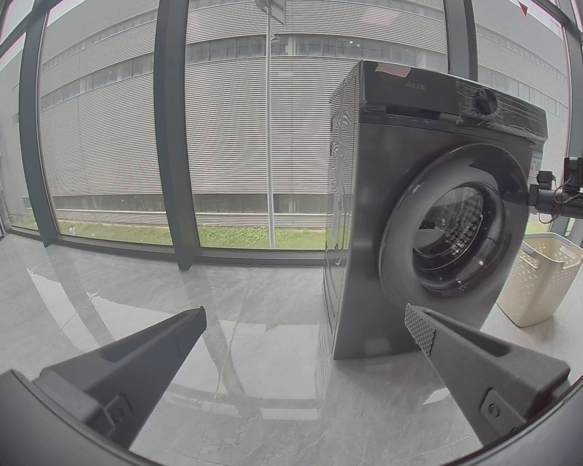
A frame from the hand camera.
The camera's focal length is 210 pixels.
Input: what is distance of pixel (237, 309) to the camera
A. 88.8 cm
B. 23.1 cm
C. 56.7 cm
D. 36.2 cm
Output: A
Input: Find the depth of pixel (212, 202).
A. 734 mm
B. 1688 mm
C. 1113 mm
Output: C
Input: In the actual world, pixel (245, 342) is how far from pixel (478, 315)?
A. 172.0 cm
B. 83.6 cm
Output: B
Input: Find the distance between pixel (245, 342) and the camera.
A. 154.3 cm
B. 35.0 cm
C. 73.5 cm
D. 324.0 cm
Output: C
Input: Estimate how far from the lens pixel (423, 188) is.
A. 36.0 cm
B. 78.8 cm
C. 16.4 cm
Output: A
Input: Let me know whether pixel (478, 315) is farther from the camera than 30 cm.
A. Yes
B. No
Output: A
